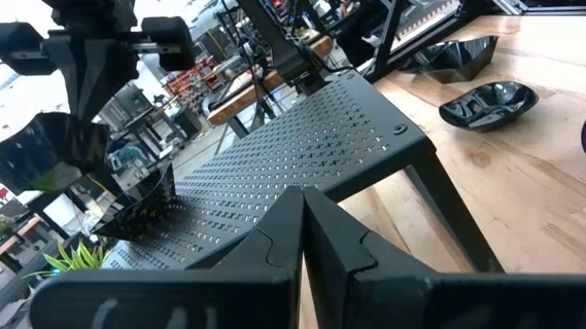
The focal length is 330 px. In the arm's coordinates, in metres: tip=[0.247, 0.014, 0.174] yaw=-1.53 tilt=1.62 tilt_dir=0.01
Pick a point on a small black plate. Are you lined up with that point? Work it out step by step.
Small black plate: at (496, 102)
Going straight down, the gripper lands: below the picture
Offset right in the picture ≈ 0.189 m
Offset up in the picture ≈ 0.274 m
Picture right, in the arm's axes = (cos(yaw), sin(yaw)) = (cos(-1.53), sin(-1.53)) = (0.041, -0.999)
Picture up, in the arm's axes = (-sin(yaw), cos(yaw)) = (0.999, 0.041)
Move = offset right × picture right + offset up × picture up = 0.189 × (0.041, -0.999) + 0.274 × (0.999, 0.041) = (0.281, -0.178) m
Target = tip + move = (0.247, 0.014) + (0.281, -0.178) = (0.528, -0.164) m
Length of the move = √(0.281² + (-0.178)²) = 0.333 m
Lined up (within 0.02 m)? 0.333 ≥ 0.02, so no
